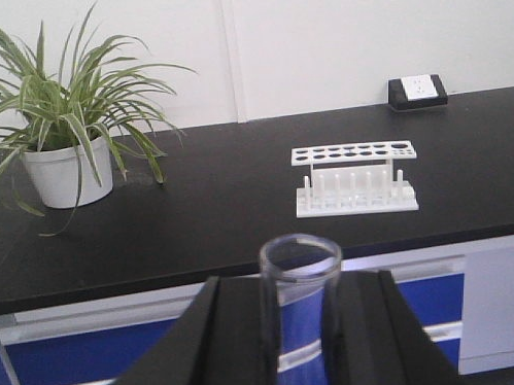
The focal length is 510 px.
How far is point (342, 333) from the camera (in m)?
0.090
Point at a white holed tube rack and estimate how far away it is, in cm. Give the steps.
Location: (345, 189)
Endpoints: (352, 143), (357, 213)
Size in the image = √((357 − 352)² + (213 − 143)²) = 70 px
True size ≈ 13.0 cm
Depth = focal length × true size ÷ size in the image = 510 × 13.0 ÷ 70 = 94.7 cm
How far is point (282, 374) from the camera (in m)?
0.103
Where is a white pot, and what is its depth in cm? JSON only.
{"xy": [53, 169], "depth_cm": 96.2}
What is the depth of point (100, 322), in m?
0.828
